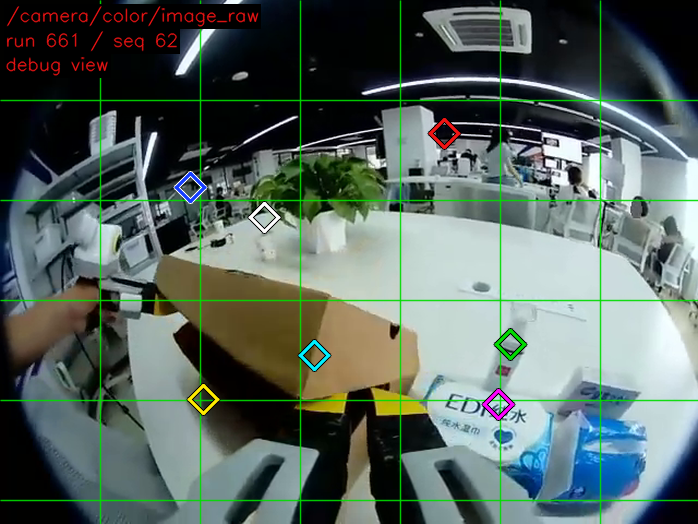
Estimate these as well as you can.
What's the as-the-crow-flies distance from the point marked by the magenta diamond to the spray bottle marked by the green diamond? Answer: Estimated: 6.1 centimeters.
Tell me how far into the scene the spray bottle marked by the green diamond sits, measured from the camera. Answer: Approximately 18.2 centimeters.
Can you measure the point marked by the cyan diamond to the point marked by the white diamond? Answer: It's about 165.2 centimeters.
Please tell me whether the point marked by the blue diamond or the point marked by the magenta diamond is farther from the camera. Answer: The point marked by the blue diamond is further.
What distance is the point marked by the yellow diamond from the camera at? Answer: Somewhere near 24.4 centimeters.
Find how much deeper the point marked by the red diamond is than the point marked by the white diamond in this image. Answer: Roughly 384.5 centimeters farther from the camera.
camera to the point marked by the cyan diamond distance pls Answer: It's 7.7 centimeters away.
